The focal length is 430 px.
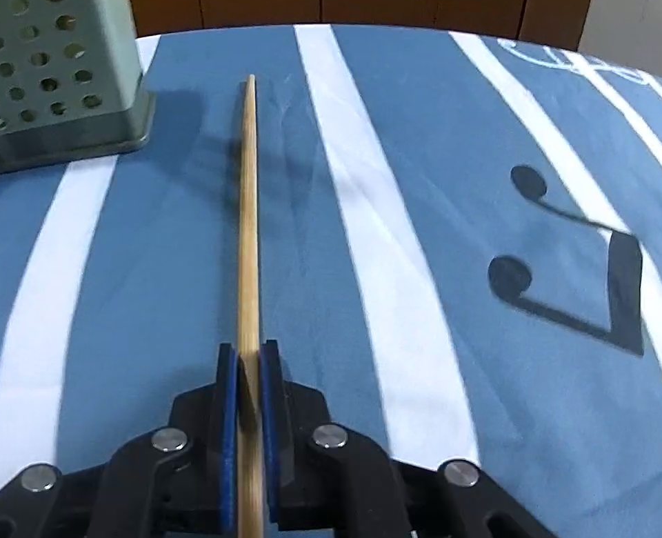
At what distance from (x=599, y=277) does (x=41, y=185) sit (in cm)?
26.8

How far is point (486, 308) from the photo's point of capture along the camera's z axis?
15.1cm

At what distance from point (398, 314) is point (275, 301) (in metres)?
0.043

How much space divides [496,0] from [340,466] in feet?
5.413

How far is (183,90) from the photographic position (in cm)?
22.3

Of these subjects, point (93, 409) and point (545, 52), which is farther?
point (545, 52)

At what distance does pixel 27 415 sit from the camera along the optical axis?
0.351 ft

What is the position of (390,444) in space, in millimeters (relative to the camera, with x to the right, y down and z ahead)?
(20, 52, 119)

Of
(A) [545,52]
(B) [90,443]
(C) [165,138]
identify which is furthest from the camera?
(A) [545,52]

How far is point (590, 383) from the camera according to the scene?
13.5 cm

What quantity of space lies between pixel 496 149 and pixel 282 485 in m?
0.201

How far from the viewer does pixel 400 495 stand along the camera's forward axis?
0.066 m

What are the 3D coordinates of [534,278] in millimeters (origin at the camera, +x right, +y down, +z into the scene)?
(85, 4, 161)

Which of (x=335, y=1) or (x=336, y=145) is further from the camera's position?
(x=335, y=1)

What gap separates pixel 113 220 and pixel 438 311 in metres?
0.134

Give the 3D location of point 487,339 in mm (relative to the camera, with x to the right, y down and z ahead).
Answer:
(56, 25, 143)

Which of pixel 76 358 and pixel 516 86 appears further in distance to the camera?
pixel 516 86

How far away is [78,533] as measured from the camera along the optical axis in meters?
0.057

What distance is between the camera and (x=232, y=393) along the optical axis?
0.096 m

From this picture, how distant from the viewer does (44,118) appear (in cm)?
15.9

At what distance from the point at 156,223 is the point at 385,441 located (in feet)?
0.393

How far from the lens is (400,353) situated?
137 millimetres

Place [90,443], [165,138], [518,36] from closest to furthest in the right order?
[90,443] → [165,138] → [518,36]
